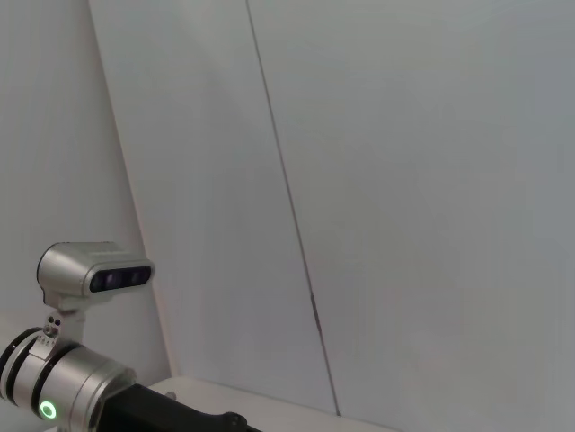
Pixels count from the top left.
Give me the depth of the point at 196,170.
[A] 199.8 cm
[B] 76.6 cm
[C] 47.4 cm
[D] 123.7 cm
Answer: B
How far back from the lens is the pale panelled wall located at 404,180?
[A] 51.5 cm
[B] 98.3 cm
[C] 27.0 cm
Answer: A
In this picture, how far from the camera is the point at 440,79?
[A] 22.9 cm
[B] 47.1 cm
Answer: B
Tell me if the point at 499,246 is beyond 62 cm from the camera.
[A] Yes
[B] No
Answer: B
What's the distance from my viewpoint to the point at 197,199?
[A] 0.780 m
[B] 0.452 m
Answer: A
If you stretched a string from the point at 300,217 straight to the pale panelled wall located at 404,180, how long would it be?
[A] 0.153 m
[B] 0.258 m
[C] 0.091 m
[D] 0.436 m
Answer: A
